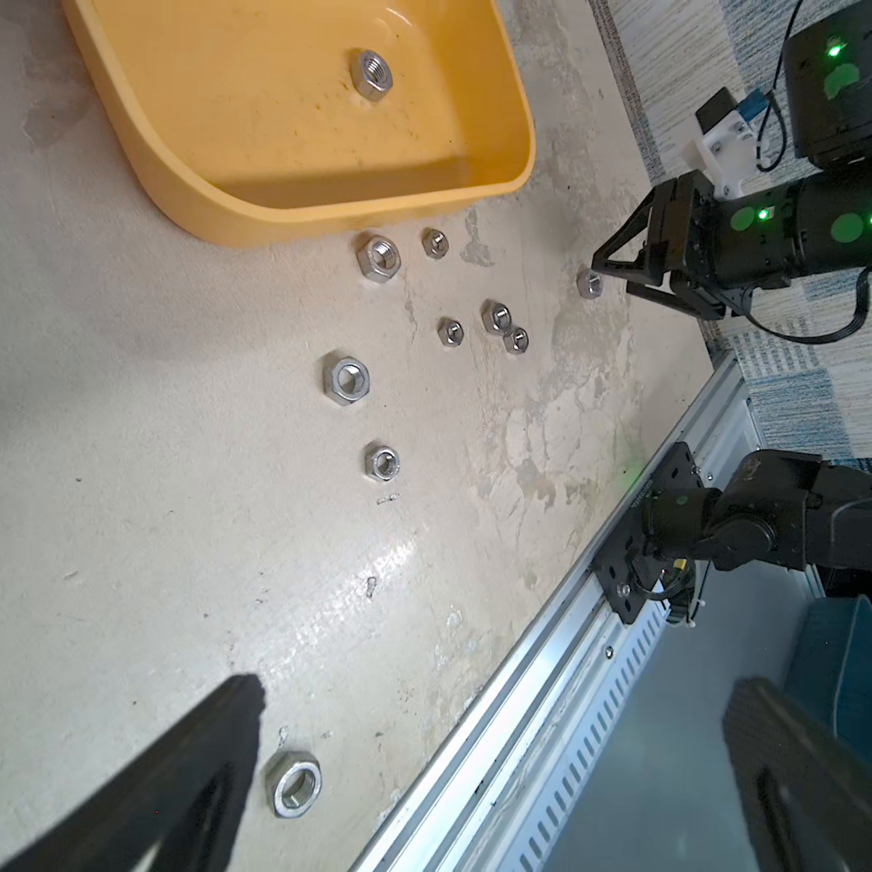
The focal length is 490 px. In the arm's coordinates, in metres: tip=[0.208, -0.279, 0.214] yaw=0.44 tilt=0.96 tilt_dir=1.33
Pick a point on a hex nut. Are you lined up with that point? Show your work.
Hex nut: pixel (294, 773)
Going straight down, the gripper lands at: (233, 603)
Gap right in the picture: about 0.037 m
Gap up in the picture: about -0.081 m
Picture right, in the arm's axes = (cos(yaw), sin(yaw)) = (cos(0.44), sin(0.44)) = (0.905, 0.426)
Picture up, in the arm's axes = (-sin(yaw), cos(yaw)) = (-0.426, 0.905)
Move = gap right * picture right + gap up * picture up = 0.037 * (0.905, 0.426) + (-0.081) * (-0.426, 0.905) = (0.068, -0.058) m
Target = tip + move = (0.208, -0.279) + (0.068, -0.058) = (0.276, -0.337) m
Length of the move = sqrt(0.068^2 + (-0.058)^2) = 0.089 m
Lined up (within 0.02 m)? 0.089 >= 0.02, so no
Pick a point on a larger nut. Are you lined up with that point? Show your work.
Larger nut: pixel (498, 319)
Going straight down, the gripper lands at: (233, 603)
Gap right in the picture: about 0.163 m
Gap up in the picture: about 0.183 m
Picture right, in the arm's axes = (cos(yaw), sin(yaw)) = (cos(0.44), sin(0.44)) = (0.905, 0.426)
Picture up, in the arm's axes = (-sin(yaw), cos(yaw)) = (-0.426, 0.905)
Move = gap right * picture right + gap up * picture up = 0.163 * (0.905, 0.426) + 0.183 * (-0.426, 0.905) = (0.070, 0.235) m
Target = tip + move = (0.208, -0.279) + (0.070, 0.235) = (0.278, -0.044) m
Length of the move = sqrt(0.070^2 + 0.235^2) = 0.245 m
Lined up (within 0.02 m)? 0.245 >= 0.02, so no
